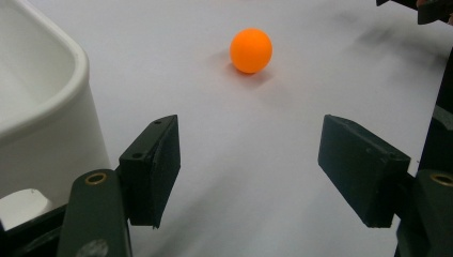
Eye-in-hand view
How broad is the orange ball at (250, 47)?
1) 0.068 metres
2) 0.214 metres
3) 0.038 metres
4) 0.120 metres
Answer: 3) 0.038 metres
